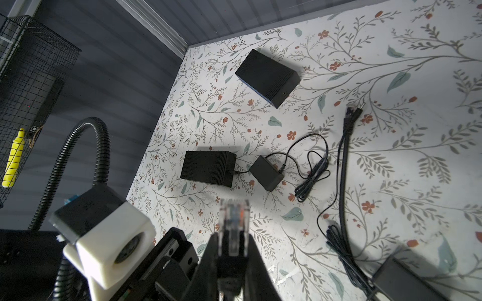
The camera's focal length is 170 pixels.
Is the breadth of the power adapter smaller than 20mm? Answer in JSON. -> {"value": false}
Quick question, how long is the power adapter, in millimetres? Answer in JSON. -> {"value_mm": 53}
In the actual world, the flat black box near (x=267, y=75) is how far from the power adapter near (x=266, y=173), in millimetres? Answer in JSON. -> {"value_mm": 186}
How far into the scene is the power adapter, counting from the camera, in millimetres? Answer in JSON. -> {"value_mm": 284}
